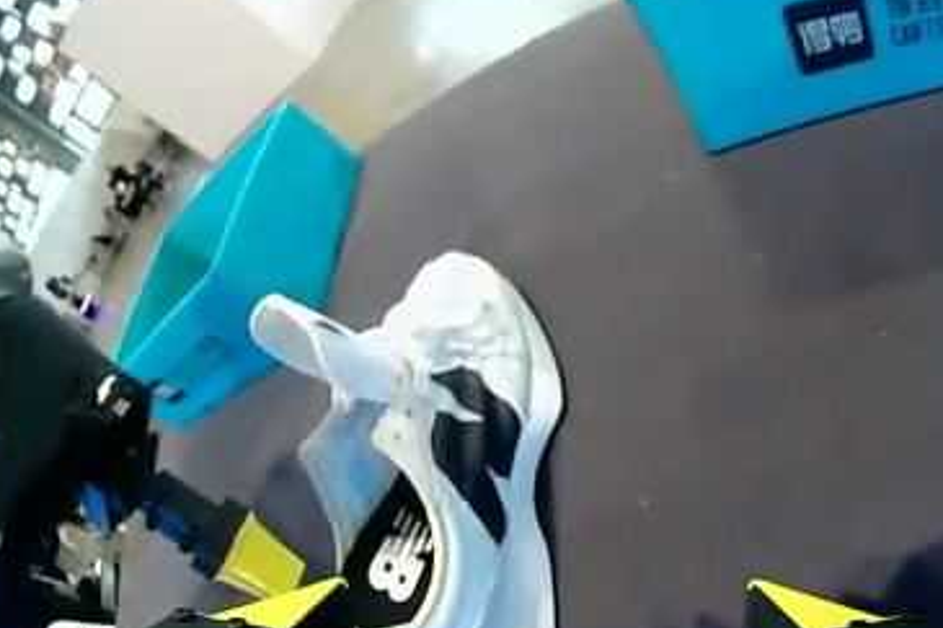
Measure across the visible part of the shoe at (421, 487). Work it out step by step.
Real size: about 12.7 cm
Opposite edges: (329, 515), (545, 451)
Size in pixels = sqrt((545 - 329)^2 + (515 - 451)^2) = 225 px
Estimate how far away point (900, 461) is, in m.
0.219
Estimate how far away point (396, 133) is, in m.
0.632
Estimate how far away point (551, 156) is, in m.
0.439
